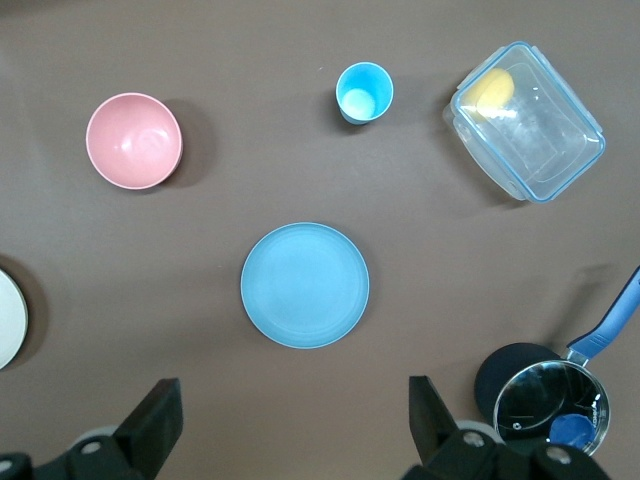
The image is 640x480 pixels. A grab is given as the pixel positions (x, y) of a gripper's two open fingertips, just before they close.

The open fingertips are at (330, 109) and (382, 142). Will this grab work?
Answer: No

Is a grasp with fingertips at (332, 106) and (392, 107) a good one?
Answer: Yes

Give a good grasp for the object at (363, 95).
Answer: [[333, 89], [387, 112]]

